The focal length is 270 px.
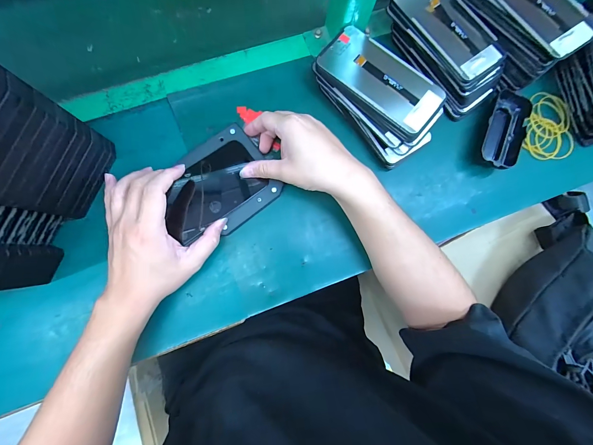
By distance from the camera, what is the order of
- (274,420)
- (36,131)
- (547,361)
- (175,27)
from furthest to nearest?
(175,27) > (547,361) > (274,420) > (36,131)

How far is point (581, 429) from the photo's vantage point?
19.1 centimetres

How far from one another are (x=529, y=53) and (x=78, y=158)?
21.50 inches

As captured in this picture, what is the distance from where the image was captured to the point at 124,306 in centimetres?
27.8

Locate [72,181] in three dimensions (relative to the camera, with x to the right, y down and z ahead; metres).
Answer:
(-0.245, -0.045, 0.300)

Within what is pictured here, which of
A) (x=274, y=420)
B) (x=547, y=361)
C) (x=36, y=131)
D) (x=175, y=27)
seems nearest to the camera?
(x=36, y=131)

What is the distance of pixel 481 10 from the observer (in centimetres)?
35.5

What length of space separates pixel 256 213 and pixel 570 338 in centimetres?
42.4

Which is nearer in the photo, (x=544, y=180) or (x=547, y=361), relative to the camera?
(x=547, y=361)

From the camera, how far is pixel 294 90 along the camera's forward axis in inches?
15.16

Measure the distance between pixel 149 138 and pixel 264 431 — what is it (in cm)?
37.0

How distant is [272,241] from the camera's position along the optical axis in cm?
35.6

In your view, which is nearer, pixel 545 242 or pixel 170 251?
pixel 170 251

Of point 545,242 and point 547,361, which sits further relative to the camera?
point 545,242

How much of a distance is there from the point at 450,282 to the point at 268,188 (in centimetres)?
24.2

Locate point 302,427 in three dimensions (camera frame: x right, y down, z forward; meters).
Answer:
(0.006, 0.198, 0.265)

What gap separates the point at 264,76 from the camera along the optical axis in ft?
1.257

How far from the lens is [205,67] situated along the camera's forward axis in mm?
377

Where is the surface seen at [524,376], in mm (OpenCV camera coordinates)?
(192, 130, 231)

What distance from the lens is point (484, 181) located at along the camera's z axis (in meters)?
0.391

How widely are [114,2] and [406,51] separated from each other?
42.3 cm

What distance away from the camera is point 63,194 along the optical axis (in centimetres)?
29.6

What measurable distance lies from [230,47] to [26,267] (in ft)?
1.226
